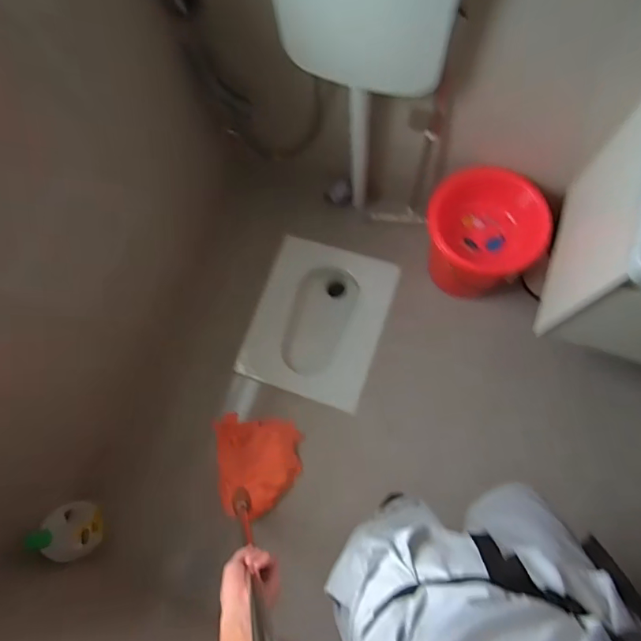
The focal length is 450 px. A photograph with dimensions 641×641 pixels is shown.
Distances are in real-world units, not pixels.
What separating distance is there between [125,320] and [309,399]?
2.294 feet

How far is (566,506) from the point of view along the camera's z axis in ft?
4.763

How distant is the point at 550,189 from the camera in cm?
151.9

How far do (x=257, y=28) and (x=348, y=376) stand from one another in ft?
3.562

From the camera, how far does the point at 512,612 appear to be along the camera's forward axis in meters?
0.403

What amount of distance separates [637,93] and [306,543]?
1586 millimetres

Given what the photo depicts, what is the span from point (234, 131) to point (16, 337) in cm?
89.9

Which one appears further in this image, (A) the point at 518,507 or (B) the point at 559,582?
(A) the point at 518,507

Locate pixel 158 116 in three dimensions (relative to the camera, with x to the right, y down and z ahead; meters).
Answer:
(-0.485, -0.609, 1.351)

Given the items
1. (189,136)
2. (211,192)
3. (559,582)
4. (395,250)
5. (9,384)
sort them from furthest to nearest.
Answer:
(395,250), (211,192), (189,136), (9,384), (559,582)

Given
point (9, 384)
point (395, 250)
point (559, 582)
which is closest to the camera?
point (559, 582)

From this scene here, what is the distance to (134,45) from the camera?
1.216m

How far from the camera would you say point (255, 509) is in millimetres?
1404

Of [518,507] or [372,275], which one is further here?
[372,275]

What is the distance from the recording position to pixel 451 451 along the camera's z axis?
5.113 ft

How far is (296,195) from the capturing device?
5.526 feet

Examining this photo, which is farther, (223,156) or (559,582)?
(223,156)

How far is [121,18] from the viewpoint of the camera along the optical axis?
46.26 inches

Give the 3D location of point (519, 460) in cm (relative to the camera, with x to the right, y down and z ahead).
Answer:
(65.8, 46.5, 150.0)

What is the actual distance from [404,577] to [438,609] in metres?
0.094

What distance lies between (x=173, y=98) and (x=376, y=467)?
1344mm

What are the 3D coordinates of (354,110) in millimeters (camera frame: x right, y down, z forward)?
(92, -578, 1247)

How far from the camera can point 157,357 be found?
1673 mm
